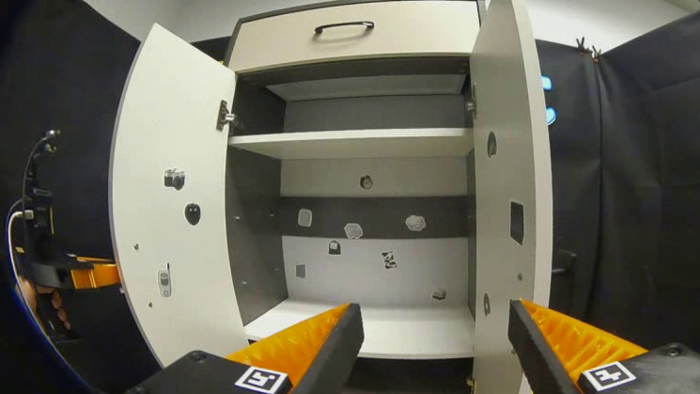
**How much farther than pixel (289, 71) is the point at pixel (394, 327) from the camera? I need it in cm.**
Roughly 7.7 cm.

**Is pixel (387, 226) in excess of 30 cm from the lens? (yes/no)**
yes

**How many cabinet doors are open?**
Two cabinet doors are open.

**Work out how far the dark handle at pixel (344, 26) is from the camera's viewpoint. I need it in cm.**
The depth is 41.6 cm.

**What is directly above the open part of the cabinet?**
A drawer with a dark handle

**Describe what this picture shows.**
A white and dark cabinet stands with both doors open, showing empty shelves and small sticker-like patches on the back and doors, with orange and black gripper fingers in front.

